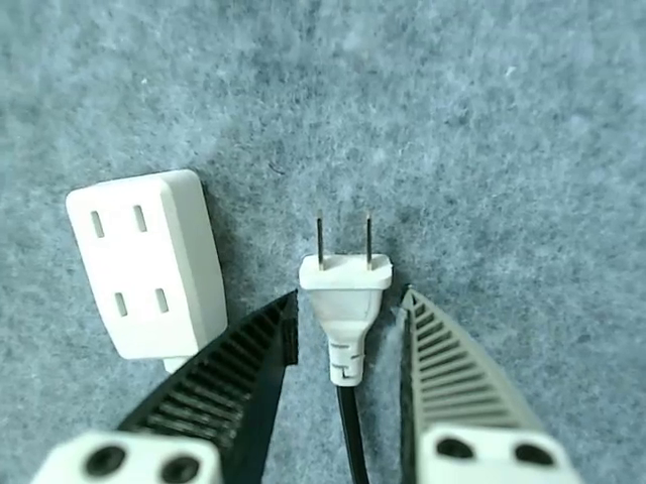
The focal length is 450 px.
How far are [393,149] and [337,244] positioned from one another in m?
0.030

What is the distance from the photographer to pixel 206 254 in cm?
12.5

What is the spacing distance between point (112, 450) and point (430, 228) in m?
0.088

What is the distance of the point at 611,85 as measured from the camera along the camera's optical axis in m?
0.108

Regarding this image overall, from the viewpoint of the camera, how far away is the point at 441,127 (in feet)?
0.382

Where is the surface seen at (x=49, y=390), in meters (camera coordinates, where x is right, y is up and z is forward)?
(-0.092, -0.050, 0.154)

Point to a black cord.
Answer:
(350, 434)

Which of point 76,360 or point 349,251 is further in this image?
point 76,360

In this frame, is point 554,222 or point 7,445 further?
point 7,445

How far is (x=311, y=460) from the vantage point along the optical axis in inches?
5.80

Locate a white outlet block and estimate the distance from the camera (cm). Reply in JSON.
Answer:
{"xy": [145, 263], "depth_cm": 11.4}

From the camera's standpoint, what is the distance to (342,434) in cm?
14.3

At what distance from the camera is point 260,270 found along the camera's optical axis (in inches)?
5.19

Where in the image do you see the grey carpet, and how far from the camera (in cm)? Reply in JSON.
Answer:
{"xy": [504, 131], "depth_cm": 11.5}

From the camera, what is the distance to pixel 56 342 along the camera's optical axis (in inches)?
5.84

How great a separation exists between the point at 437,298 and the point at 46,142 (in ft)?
0.391

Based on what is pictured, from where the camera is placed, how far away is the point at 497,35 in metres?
0.109

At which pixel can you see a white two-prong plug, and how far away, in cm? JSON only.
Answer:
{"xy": [346, 277], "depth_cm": 11.9}

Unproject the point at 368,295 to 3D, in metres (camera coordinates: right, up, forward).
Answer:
(0.012, -0.014, 0.120)

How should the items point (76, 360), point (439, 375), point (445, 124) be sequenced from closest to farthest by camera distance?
point (439, 375), point (445, 124), point (76, 360)

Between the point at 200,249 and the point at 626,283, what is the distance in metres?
0.112
